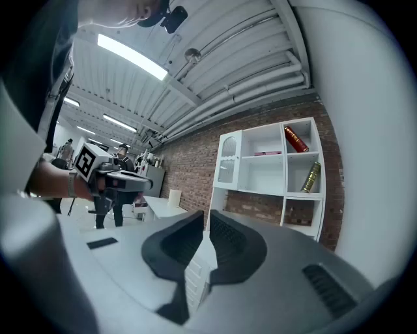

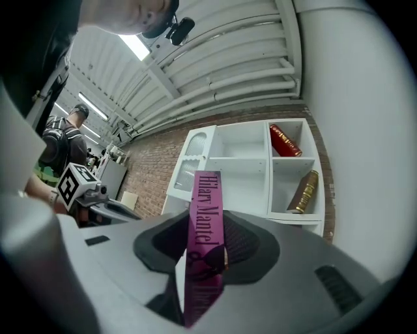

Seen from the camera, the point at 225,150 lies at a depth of 96 centimetres.
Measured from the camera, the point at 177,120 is 168 centimetres away.
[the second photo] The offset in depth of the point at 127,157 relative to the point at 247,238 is 236 centimetres.
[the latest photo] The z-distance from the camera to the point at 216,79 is 118 centimetres.
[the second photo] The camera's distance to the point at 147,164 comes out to 170 centimetres.
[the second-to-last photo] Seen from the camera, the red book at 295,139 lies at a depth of 63 centimetres.
